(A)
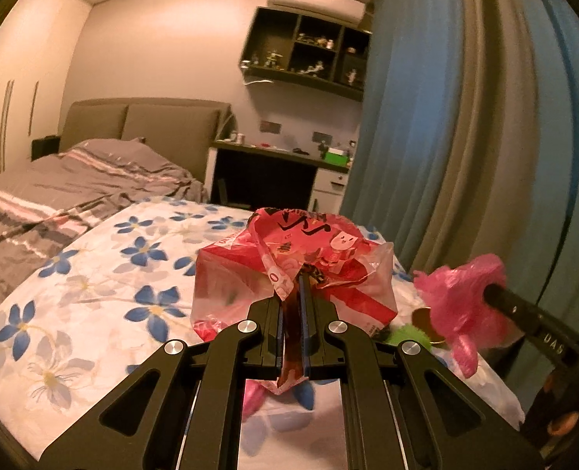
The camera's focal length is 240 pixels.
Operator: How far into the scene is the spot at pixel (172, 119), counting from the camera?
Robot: 61.4 inches.
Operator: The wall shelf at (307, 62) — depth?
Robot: 60.2 inches.
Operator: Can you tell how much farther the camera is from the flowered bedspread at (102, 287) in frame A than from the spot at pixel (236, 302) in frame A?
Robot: 5.6 inches.
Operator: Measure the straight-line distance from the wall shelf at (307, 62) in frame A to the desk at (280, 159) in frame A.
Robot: 34.5 inches.
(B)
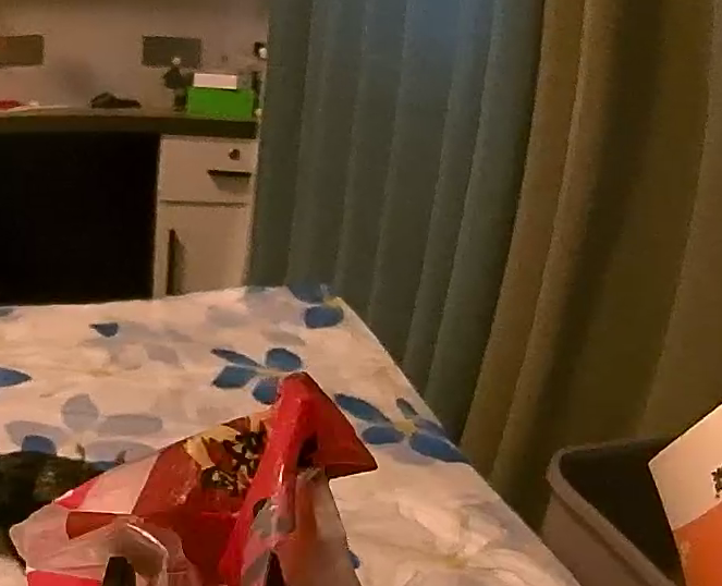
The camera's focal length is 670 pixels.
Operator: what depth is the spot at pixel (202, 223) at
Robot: 57.2 inches.
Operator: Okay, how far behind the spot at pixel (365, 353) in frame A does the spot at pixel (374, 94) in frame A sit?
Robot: 44.9 inches.
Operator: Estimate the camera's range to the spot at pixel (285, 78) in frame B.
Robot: 49.9 inches.
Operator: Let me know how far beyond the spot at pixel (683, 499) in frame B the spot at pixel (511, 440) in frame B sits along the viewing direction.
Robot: 17.2 inches.
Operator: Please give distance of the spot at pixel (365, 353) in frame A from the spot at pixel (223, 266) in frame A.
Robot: 3.8 inches.
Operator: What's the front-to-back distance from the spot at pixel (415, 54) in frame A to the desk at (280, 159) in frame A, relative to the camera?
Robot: 34.1 inches.
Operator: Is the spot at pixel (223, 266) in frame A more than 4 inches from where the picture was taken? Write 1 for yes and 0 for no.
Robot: 1
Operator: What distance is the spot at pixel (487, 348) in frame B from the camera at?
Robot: 27.0 inches.
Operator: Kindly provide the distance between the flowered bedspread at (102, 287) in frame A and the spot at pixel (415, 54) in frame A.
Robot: 53.9 inches.
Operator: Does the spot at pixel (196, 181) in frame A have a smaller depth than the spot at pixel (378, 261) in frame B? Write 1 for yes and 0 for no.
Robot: 0
